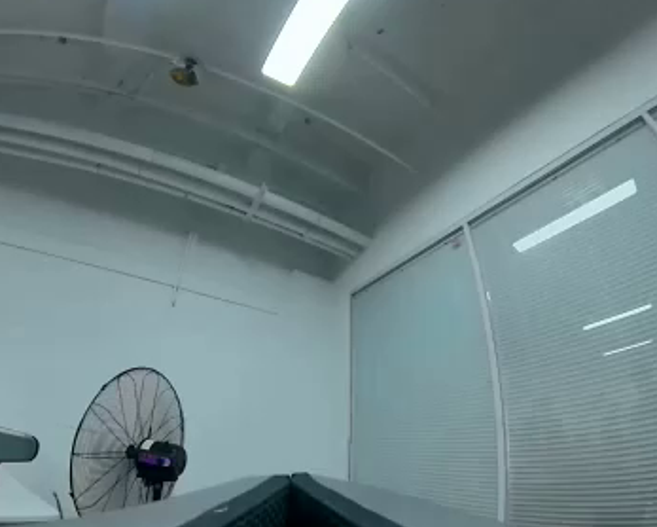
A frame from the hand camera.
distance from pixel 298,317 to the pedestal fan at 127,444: 1.71 metres.
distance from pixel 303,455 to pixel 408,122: 2.95 metres.
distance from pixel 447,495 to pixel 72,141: 3.17 metres.
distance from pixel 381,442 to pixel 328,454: 0.52 metres.
